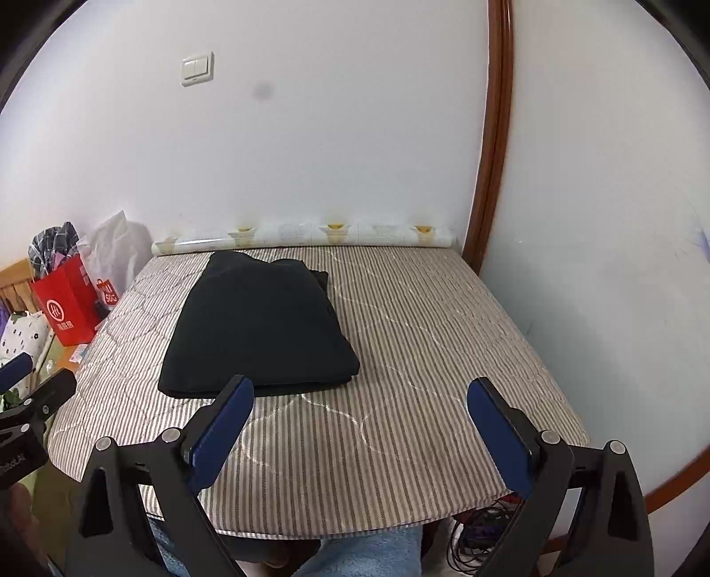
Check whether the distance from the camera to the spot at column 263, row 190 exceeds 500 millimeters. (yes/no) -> Yes.
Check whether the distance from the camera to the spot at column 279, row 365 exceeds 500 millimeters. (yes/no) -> No.
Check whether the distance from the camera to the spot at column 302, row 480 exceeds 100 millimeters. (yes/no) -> Yes.
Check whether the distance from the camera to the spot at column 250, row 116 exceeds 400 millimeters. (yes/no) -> Yes.
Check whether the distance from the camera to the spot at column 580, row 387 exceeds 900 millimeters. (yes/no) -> No.
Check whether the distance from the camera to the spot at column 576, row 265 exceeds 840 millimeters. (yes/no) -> No.
